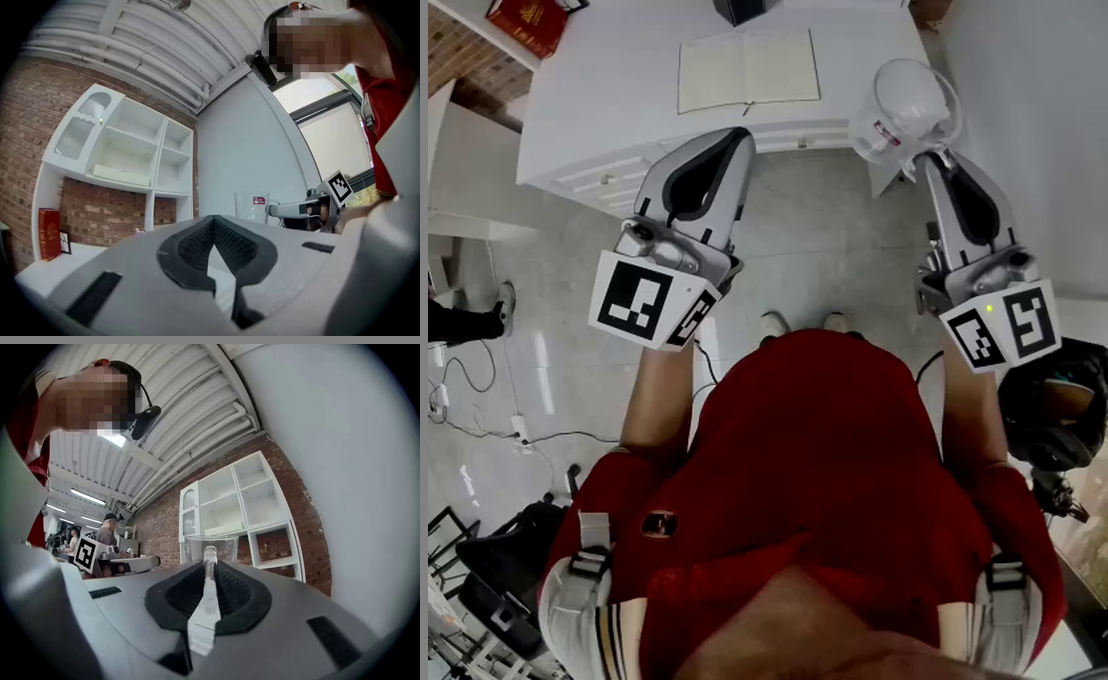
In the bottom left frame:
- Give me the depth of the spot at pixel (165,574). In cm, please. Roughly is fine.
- 7 centimetres
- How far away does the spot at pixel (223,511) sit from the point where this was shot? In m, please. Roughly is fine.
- 1.10 metres
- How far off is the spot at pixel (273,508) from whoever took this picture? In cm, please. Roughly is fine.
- 81 centimetres
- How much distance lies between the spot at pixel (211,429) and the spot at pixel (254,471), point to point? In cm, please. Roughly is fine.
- 80 centimetres
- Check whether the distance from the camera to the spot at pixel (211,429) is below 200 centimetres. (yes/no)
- yes
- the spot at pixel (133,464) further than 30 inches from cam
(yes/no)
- yes
